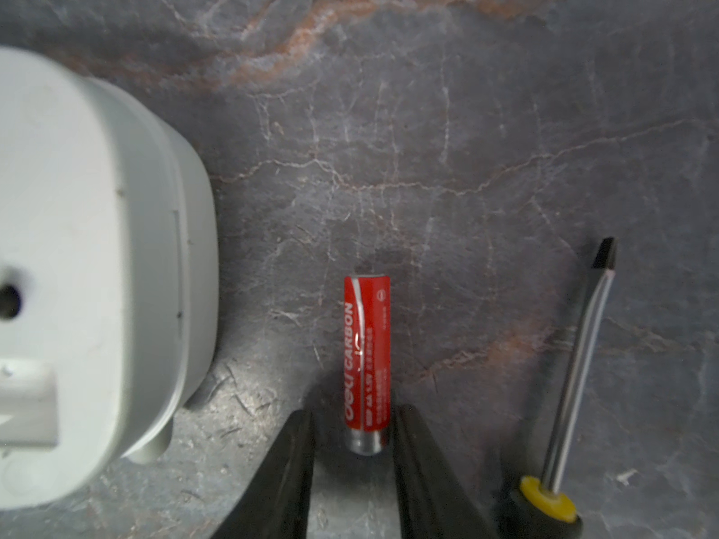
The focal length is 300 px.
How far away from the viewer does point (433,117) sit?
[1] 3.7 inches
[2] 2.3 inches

1

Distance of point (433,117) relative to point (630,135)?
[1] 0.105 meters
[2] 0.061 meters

2

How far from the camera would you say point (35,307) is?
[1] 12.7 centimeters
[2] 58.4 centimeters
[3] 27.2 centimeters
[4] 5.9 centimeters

4

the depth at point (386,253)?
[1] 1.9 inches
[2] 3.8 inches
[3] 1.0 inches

2

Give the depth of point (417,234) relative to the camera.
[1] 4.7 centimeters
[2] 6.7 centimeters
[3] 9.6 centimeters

3

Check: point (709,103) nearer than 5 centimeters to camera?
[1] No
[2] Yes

1

